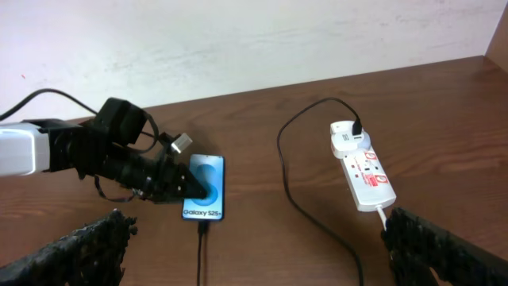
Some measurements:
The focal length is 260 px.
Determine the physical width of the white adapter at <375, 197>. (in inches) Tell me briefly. The breadth of the white adapter at <375, 197> is about 2.7in.
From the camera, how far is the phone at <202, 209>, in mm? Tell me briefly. The camera is separated from the phone at <202, 209> by 486mm.
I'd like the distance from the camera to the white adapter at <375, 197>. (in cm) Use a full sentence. From the viewpoint of this photo, the white adapter at <375, 197> is 42.3cm away.
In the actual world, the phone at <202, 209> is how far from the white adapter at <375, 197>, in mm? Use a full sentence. The actual distance between the phone at <202, 209> and the white adapter at <375, 197> is close to 306mm.
